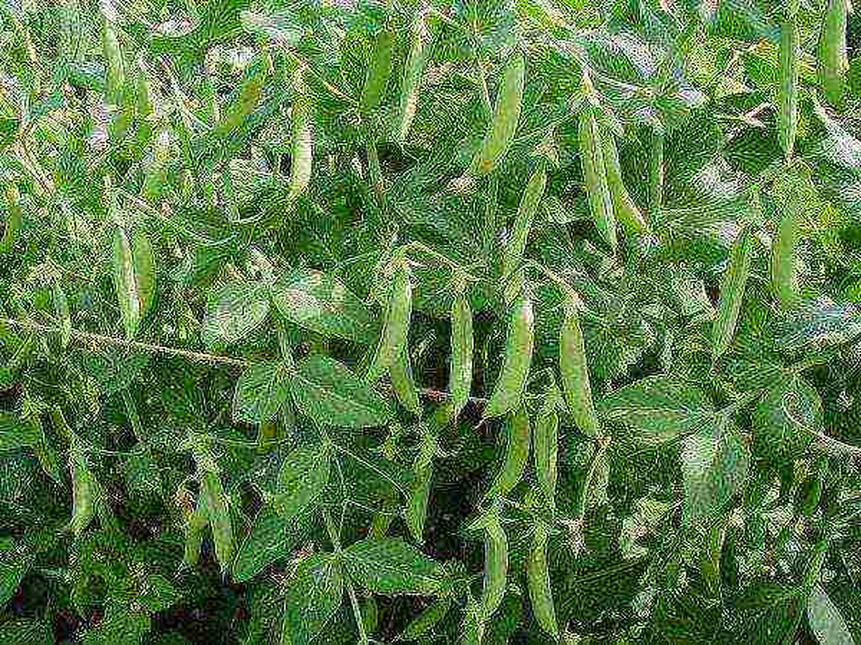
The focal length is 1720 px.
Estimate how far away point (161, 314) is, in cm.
107.1
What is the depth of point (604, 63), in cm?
83.4
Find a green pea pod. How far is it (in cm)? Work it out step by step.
Pixel: (788, 83)
Edge pixels: (787, 158), (791, 7)
Apparent size = sqrt((791 - 787)^2 + (158 - 7)^2) = 151 px
Physical size: about 6.7 cm
Depth = focal length * physical size / apparent size = 1720 * 6.7 / 151 = 76.3 cm
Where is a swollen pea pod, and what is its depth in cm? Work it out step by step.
Pixel: (596, 175)
Edge pixels: (584, 108), (614, 251)
Apparent size = sqrt((614 - 584)^2 + (251 - 108)^2) = 146 px
Physical size: about 6.6 cm
Depth = focal length * physical size / apparent size = 1720 * 6.6 / 146 = 77.8 cm
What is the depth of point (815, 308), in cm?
87.2
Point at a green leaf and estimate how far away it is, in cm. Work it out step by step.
Pixel: (657, 407)
Edge pixels: (596, 406), (712, 409)
Apparent size = sqrt((712 - 596)^2 + (409 - 406)^2) = 116 px
Physical size: about 5.8 cm
Depth = focal length * physical size / apparent size = 1720 * 5.8 / 116 = 86.0 cm
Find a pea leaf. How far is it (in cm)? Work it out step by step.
Pixel: (336, 394)
Edge pixels: (296, 374), (388, 420)
Apparent size = sqrt((388 - 296)^2 + (420 - 374)^2) = 103 px
Physical size: about 5.3 cm
Depth = focal length * physical size / apparent size = 1720 * 5.3 / 103 = 88.5 cm
